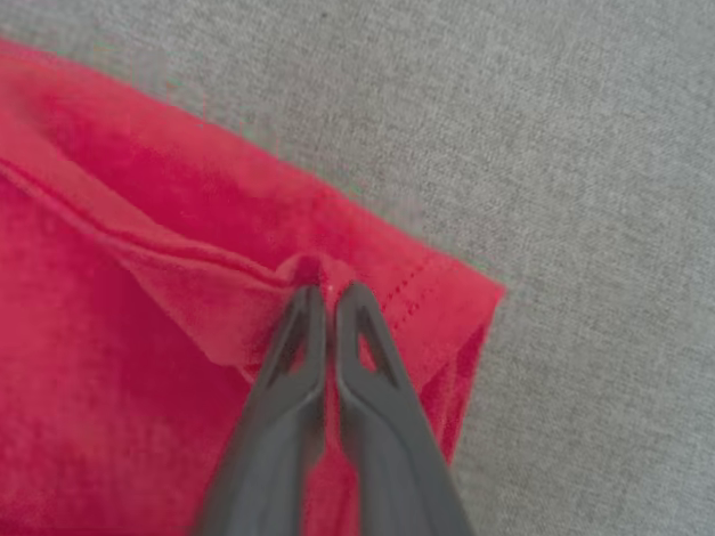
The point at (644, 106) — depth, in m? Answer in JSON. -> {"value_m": 0.157}
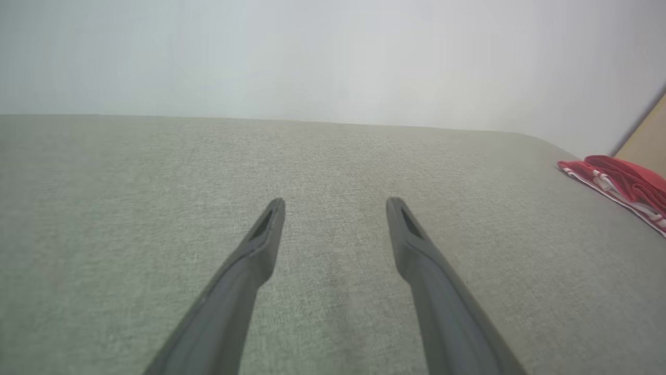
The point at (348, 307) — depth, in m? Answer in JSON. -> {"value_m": 0.136}
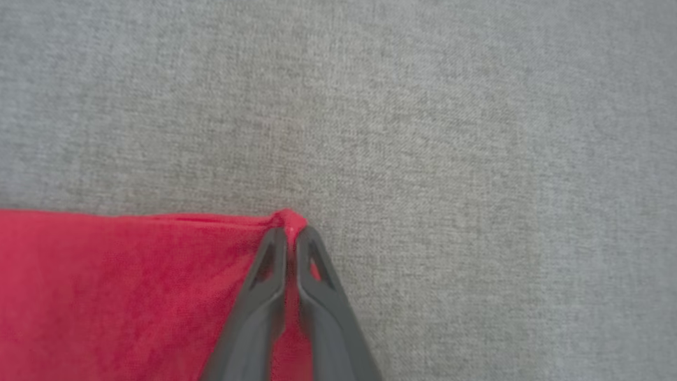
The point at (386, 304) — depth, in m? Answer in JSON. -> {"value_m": 0.102}
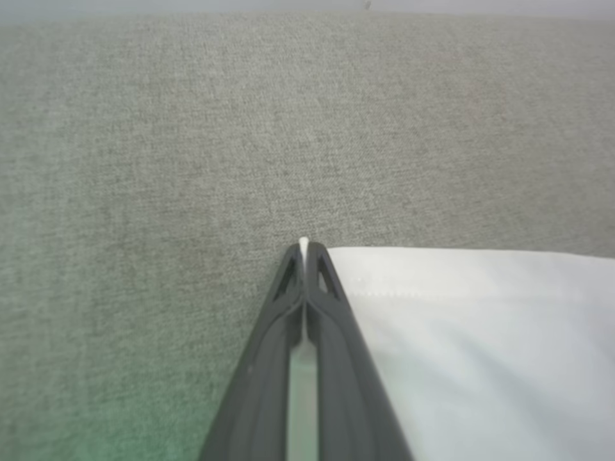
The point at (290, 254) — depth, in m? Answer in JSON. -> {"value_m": 0.092}
